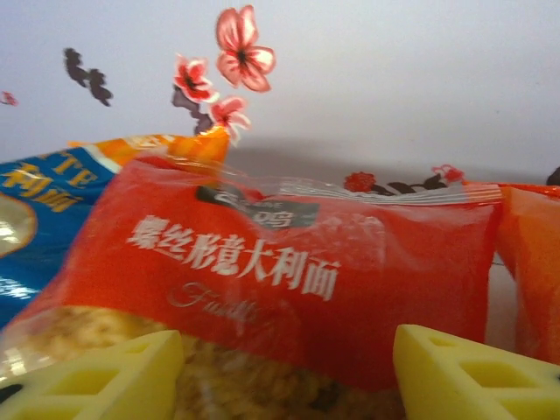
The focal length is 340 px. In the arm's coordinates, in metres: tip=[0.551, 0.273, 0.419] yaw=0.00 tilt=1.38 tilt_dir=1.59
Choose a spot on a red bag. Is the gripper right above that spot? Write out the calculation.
Red bag: at (289, 262)
Where the gripper would land: (292, 361)
Error right in the image ≈ 0.001 m
Error up in the image ≈ 0.026 m
Image right, in the arm's axes = (cos(yaw), sin(yaw)) = (cos(0.00), sin(0.00)) = (1.000, 0.000)
Image up, in the arm's axes = (-sin(yaw), cos(yaw)) = (0.000, 1.000)
Move = error right * image right + error up * image up = 0.001 * (1.000, 0.000) + 0.026 * (0.000, 1.000) = (0.001, 0.026) m
Goal = tip + move = (0.551, 0.273) + (0.001, 0.026) = (0.552, 0.299) m
Distance to move = sqrt(0.001^2 + 0.026^2) = 0.026 m
Lined up (within 0.02 m)? 0.026 >= 0.02, so no
